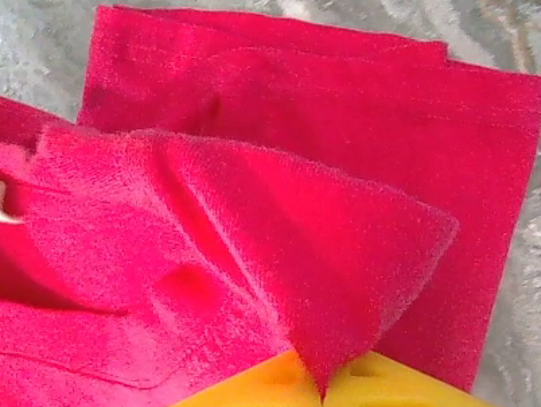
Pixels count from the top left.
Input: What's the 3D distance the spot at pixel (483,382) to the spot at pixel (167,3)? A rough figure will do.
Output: About 0.23 m
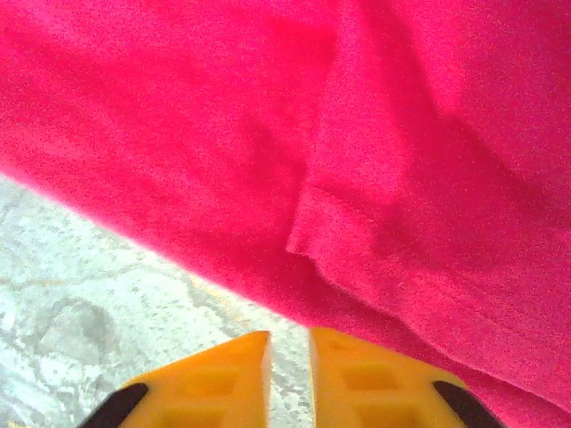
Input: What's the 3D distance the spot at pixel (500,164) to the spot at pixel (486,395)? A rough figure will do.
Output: About 0.09 m
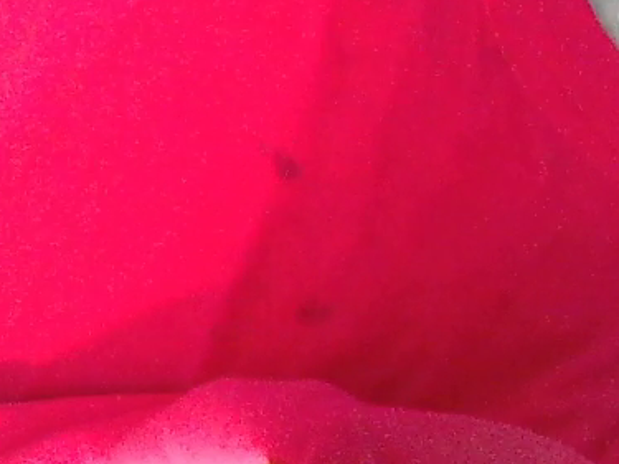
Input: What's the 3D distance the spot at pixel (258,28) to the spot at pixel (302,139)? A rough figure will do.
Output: About 0.05 m
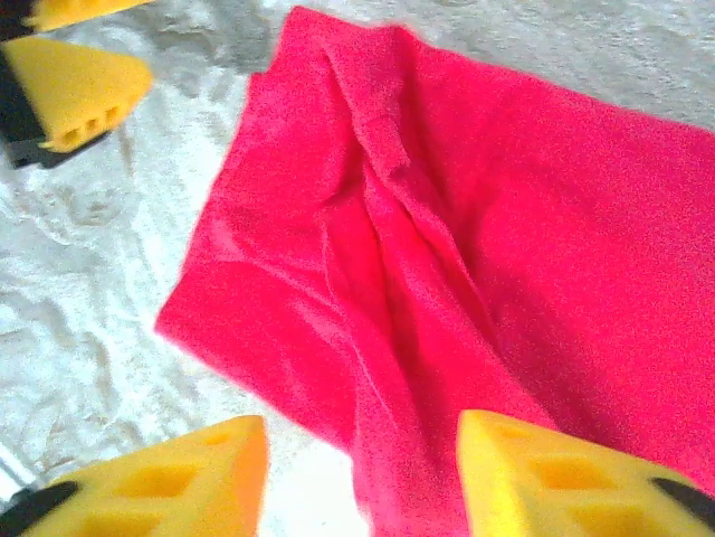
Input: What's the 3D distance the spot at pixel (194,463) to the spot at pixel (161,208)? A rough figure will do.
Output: About 0.25 m
